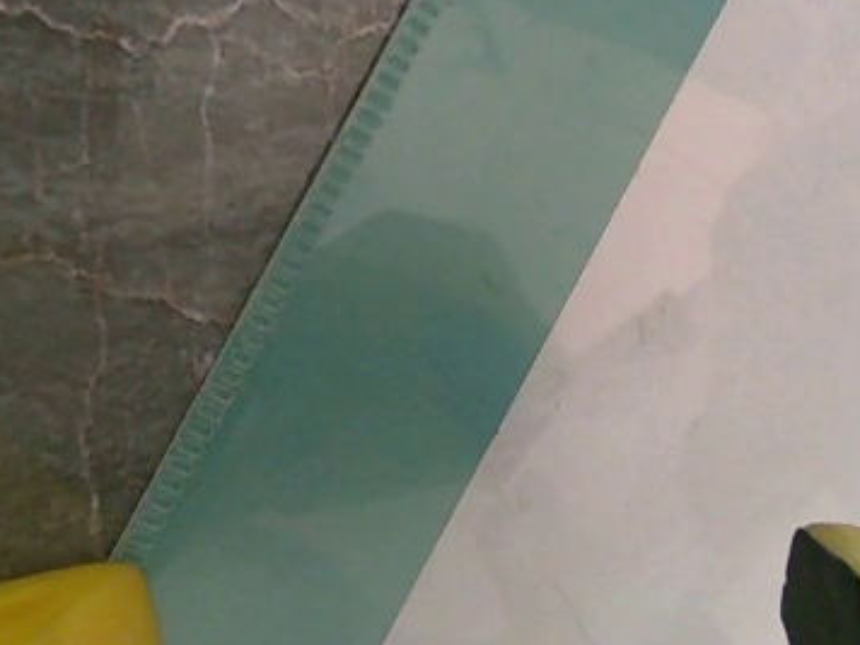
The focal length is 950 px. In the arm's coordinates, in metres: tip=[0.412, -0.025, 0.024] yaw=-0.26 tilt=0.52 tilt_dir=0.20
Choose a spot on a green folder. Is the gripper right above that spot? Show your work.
Green folder: pixel (351, 404)
Spot straight below the gripper: (406, 519)
Error right in the picture: about -0.006 m
Error up in the picture: about 0.015 m
Picture right, in the arm's axes = (cos(yaw), sin(yaw)) = (cos(-0.26), sin(-0.26)) = (0.966, -0.257)
Picture up, in the arm's axes = (-sin(yaw), cos(yaw)) = (0.257, 0.966)
Move = error right * picture right + error up * picture up = -0.006 * (0.966, -0.257) + 0.015 * (0.257, 0.966) = (-0.002, 0.016) m
New position = tip + move = (0.412, -0.025) + (-0.002, 0.016) = (0.410, -0.009) m
Distance to move = sqrt((-0.002)^2 + 0.016^2) = 0.016 m
Lined up (within 0.02 m)? 0.016 < 0.02, so yes
